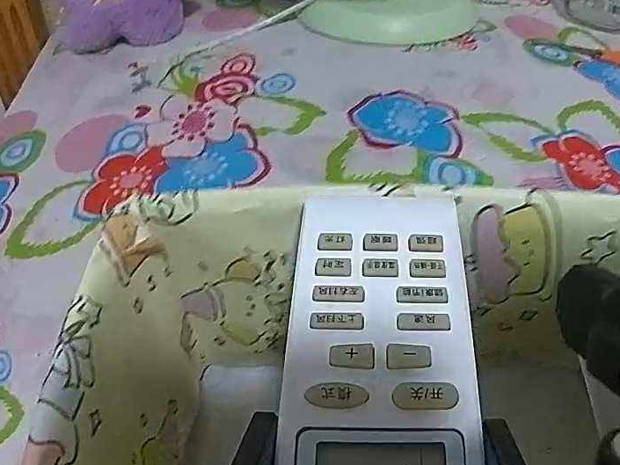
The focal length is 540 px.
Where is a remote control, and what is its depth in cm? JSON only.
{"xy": [380, 377], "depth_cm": 11.7}
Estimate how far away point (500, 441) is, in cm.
10.2
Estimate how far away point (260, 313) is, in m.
0.191
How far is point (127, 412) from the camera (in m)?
0.144
